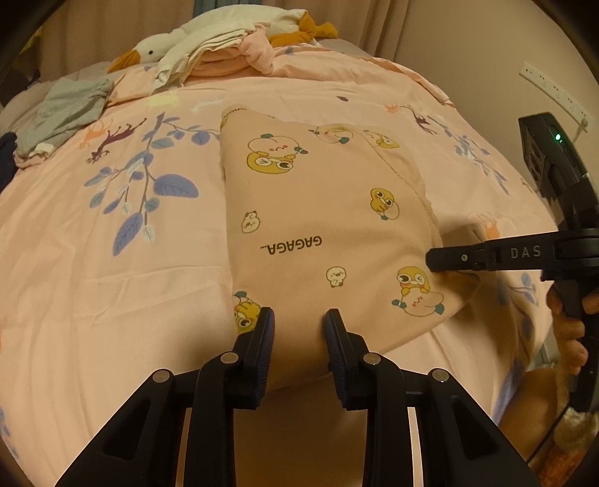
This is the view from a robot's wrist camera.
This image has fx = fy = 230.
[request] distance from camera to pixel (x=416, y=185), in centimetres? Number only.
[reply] 18.4
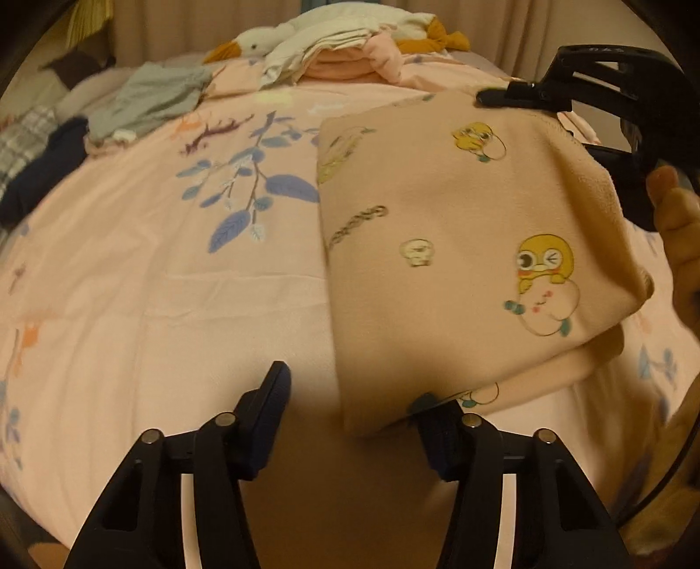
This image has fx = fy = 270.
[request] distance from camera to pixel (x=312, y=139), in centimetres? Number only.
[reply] 25.4
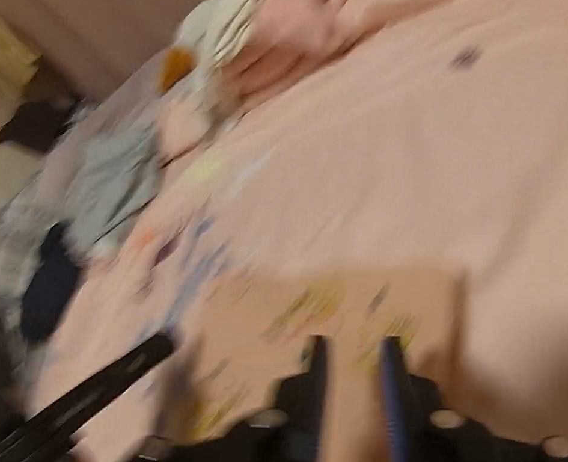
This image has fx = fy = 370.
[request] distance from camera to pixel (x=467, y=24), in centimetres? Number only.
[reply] 29.9
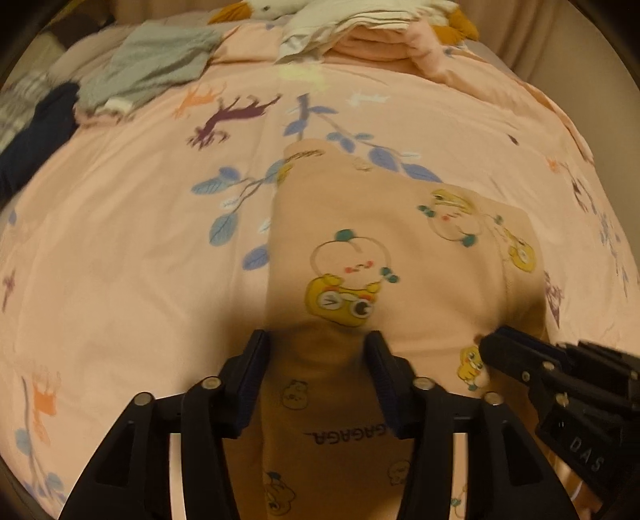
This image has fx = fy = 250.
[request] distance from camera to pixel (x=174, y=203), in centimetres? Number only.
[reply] 15.7
